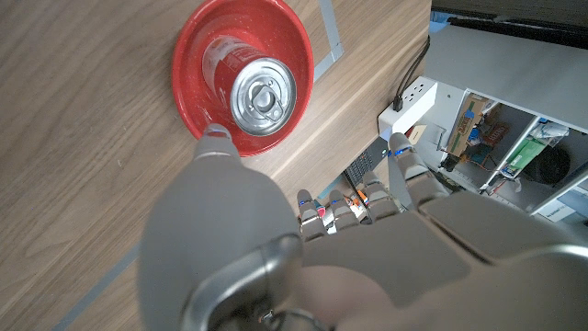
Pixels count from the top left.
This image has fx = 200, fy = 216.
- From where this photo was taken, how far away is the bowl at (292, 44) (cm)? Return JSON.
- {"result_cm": 24.2}
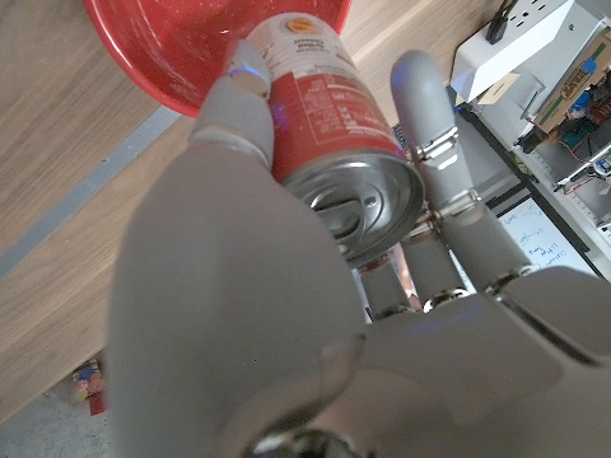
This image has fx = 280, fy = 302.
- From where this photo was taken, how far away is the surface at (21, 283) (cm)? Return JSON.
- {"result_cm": 34.8}
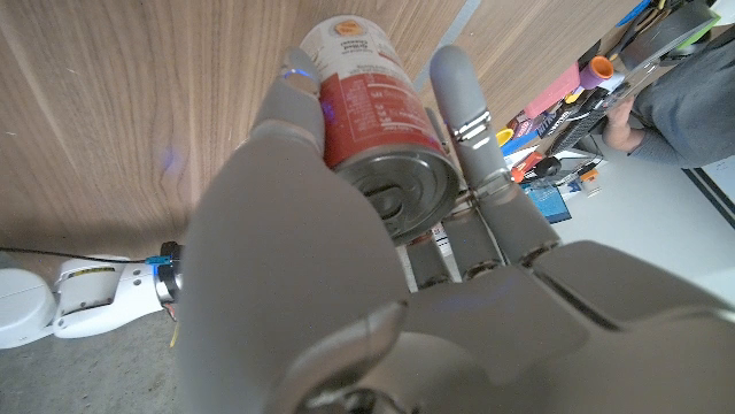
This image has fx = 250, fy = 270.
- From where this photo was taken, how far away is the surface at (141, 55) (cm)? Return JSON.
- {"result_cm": 21.5}
